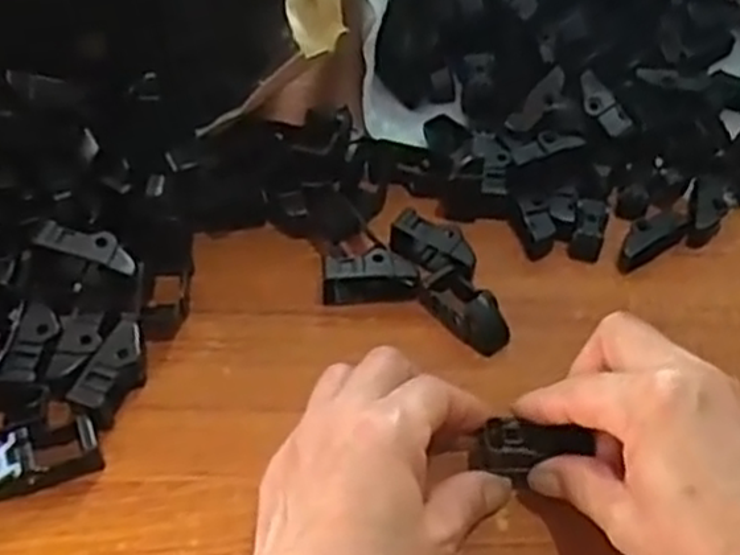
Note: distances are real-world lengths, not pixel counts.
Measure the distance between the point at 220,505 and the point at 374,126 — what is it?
0.246 metres

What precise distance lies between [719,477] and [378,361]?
0.488 feet

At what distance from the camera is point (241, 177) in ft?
1.582

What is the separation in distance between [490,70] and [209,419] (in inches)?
10.60

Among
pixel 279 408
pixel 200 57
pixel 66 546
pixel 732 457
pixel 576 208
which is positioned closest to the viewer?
pixel 732 457

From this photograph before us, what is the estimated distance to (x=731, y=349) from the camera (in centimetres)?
46.3

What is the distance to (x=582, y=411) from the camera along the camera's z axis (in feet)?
1.160

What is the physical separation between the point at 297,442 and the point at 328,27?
229 mm

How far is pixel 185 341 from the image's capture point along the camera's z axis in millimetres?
447

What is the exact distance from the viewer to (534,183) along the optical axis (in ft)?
1.635

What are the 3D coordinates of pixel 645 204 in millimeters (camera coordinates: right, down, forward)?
(159, -42, 510)

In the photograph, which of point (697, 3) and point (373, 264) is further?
point (697, 3)

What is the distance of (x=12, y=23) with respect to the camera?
57.4cm

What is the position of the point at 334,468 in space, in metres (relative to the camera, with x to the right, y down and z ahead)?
(-0.013, 0.072, 0.340)

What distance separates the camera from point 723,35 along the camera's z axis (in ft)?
1.952

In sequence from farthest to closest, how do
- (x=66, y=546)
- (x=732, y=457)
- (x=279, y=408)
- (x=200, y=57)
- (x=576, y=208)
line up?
(x=200, y=57)
(x=576, y=208)
(x=279, y=408)
(x=66, y=546)
(x=732, y=457)

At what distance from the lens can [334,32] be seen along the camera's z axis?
477 millimetres

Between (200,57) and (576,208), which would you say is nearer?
(576,208)

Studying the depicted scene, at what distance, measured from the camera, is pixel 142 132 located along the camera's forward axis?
1.629 ft

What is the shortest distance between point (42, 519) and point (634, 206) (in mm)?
348

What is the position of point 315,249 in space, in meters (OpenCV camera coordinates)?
(-0.030, -0.015, 0.489)

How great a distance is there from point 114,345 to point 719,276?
1.054 feet

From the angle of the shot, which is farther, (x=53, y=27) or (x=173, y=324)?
(x=53, y=27)
